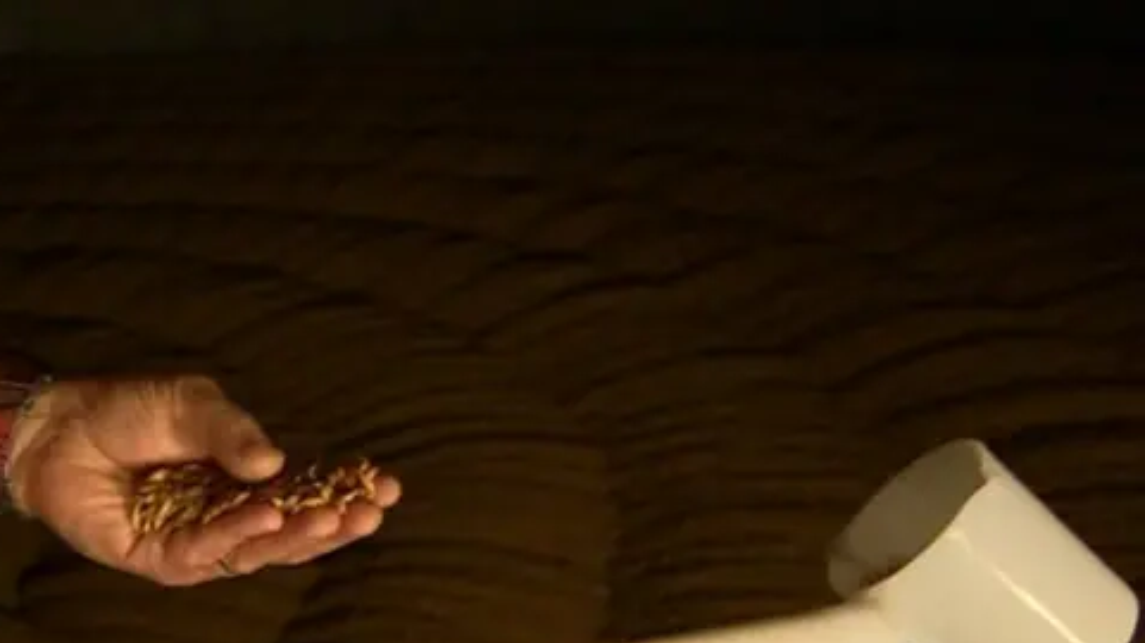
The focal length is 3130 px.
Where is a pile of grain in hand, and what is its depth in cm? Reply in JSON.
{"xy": [227, 494], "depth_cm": 139.2}
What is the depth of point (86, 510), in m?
1.433
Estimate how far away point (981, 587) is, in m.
1.385
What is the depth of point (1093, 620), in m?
1.424
